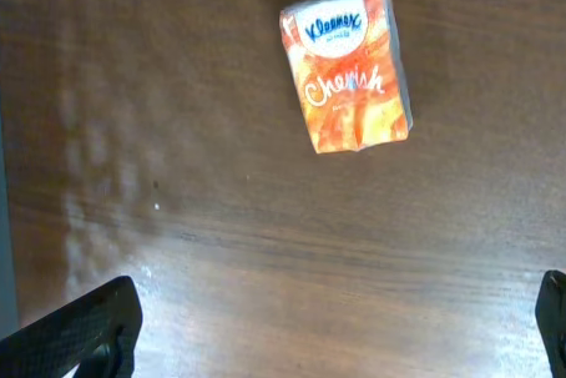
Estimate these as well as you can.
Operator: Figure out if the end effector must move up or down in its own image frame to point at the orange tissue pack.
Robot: up
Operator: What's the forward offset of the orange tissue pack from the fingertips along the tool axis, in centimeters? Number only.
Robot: 12.4
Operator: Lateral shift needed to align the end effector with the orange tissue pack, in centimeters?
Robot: 0.4 to the right
